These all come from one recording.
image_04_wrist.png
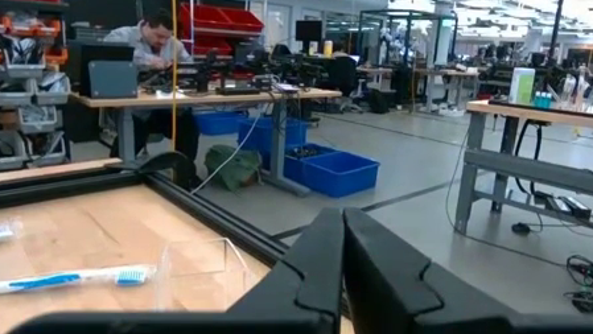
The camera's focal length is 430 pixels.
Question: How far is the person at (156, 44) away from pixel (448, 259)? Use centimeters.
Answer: ~209 cm

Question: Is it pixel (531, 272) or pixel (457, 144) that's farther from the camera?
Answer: Pixel (457, 144)

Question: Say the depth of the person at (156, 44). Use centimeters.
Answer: ~253 cm

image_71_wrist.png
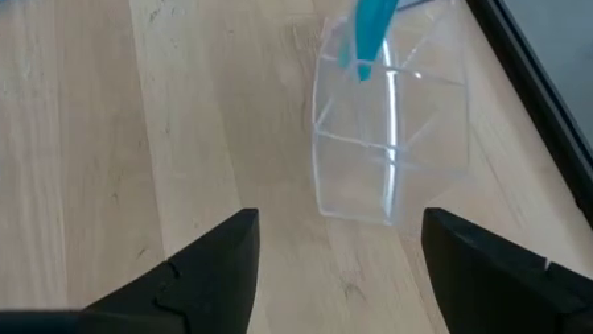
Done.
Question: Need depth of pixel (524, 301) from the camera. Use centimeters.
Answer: ~7 cm

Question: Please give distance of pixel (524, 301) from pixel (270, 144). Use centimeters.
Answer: ~22 cm

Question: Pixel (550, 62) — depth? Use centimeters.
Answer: ~175 cm

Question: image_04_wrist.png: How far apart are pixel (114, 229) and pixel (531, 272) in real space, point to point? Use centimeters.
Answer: ~228 cm

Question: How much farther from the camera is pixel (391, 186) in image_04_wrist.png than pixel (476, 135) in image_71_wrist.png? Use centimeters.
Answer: 304 cm

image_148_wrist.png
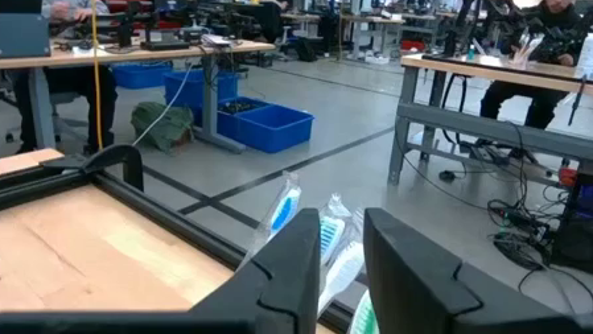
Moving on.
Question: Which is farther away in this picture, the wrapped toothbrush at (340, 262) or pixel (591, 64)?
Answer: Pixel (591, 64)

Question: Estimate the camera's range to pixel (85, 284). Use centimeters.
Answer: ~44 cm

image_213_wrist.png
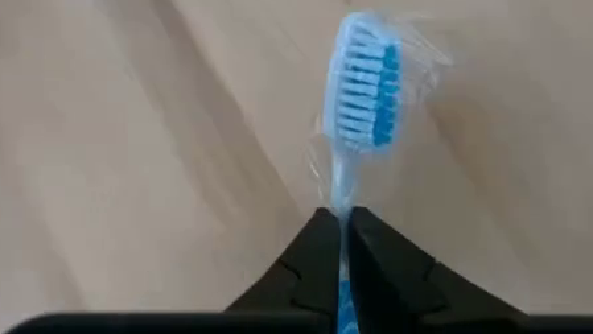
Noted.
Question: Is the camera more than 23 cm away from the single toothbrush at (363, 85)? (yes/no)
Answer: No

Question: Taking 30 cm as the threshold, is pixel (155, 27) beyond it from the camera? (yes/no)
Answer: No

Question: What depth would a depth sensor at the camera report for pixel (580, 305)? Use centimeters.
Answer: ~11 cm

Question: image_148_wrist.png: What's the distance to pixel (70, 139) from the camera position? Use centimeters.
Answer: ~273 cm

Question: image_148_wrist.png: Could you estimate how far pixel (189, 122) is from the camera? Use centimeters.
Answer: ~314 cm

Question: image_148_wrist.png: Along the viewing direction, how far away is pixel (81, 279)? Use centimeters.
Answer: ~45 cm

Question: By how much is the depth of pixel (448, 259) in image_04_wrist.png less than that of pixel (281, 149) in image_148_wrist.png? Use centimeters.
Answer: 86 cm

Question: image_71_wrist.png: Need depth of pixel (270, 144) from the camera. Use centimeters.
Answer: ~28 cm

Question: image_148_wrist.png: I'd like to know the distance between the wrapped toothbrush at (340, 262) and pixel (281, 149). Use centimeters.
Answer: ~296 cm

